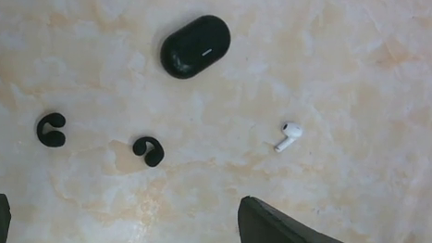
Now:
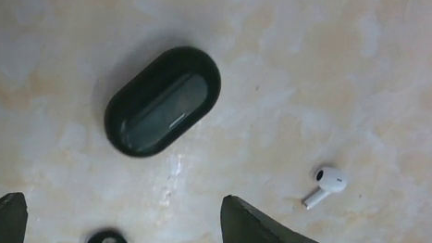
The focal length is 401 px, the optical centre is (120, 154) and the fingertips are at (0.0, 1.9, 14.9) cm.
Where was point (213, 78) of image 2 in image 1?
[227, 33]
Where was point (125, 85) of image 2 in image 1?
[173, 32]
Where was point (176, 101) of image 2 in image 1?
[207, 40]
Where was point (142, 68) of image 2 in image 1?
[185, 24]
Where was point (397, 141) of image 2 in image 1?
[329, 117]
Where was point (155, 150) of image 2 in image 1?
[190, 73]
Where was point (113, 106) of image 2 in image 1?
[167, 43]
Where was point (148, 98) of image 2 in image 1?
[192, 35]
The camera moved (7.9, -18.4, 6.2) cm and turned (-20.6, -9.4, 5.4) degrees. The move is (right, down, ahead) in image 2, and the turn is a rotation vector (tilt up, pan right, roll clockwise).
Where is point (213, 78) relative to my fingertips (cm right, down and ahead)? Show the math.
In image 1: (227, 33)
Lens distortion: small
Corrected for the turn = (227, 33) rotated by (20.6, 9.4, -5.4) degrees = (311, -186)
Disparity in y = -186 - 78 = -264 px
Pixels from centre = -186 - 154 = -340 px
Depth = (focal length * move down - pixels from centre * move ahead) / disparity = (401 * (-18.4) - (-340) * 6.2) / (-264) = (-7378.4 - (-2108)) / (-264) = -5270.4 / (-264) = 20.0 cm
Right of the camera = (x - centre x) * depth / focal length = (213 - 120) * 20.0 / 401 = 4.6 cm
Down from the camera = (y - centre y) * depth / focal length = (78 - 154) * 20.0 / 401 = -3.8 cm
From the fingertips = (right, down, depth) - fingertips = (4.6, -3.8, 20.0) - (0.0, 1.9, 14.9) = (4.6, -5.7, 5.1) cm
Would closing now pinch that exact spot? no
